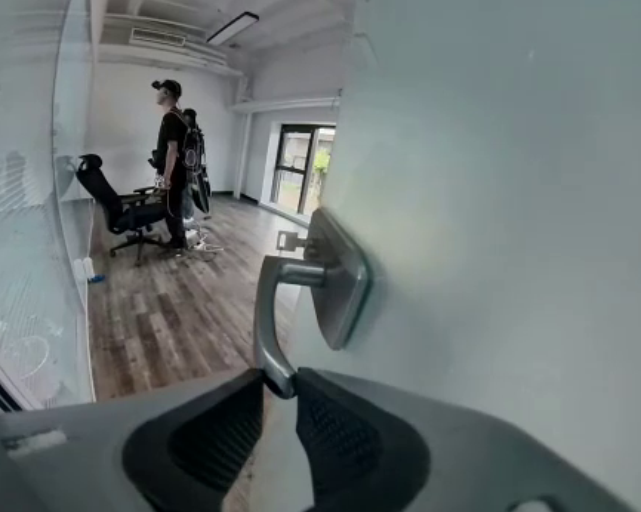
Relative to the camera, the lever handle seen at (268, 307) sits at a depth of 13cm.
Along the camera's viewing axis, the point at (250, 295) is 195cm out.
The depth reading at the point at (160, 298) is 153cm.
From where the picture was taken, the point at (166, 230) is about 272cm away.
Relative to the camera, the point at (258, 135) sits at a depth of 488cm.
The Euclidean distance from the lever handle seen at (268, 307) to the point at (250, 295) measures 195cm.
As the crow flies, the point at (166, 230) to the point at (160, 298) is 166cm.
